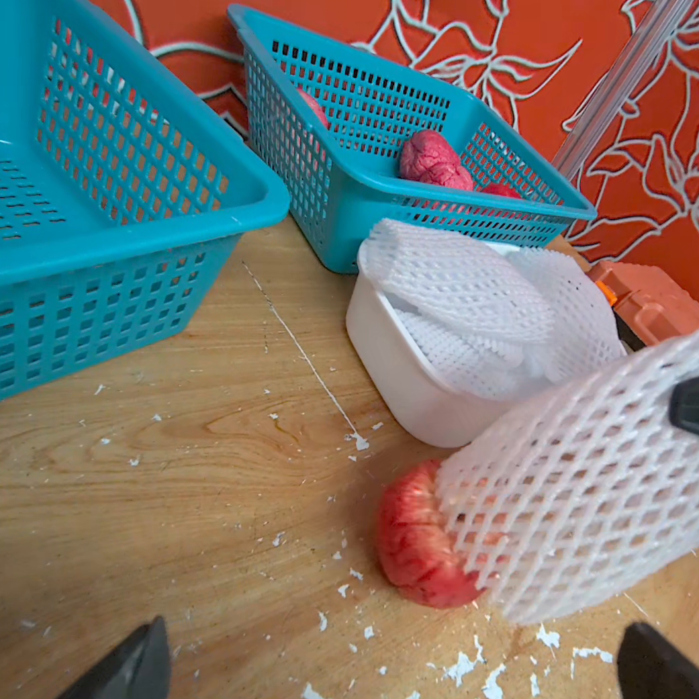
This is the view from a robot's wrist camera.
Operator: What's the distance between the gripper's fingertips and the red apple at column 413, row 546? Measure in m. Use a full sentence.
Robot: Distance from the claw tips to the red apple at column 413, row 546 is estimated at 0.118 m.
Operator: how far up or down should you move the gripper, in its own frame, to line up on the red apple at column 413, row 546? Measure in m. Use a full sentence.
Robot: The up/down move of the end effector in its own frame that lines it up with the red apple at column 413, row 546 is 0.069 m down.
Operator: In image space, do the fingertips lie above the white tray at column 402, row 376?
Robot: No.
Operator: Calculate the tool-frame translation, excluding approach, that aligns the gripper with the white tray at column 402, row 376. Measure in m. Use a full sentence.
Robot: The sideways and vertical offset from the gripper's axis to the white tray at column 402, row 376 is 0.003 m right and 0.038 m down.
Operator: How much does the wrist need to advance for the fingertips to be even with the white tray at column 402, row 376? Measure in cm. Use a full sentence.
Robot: The fingertips would come level with the white tray at column 402, row 376 after a forward move of 20.5 cm.
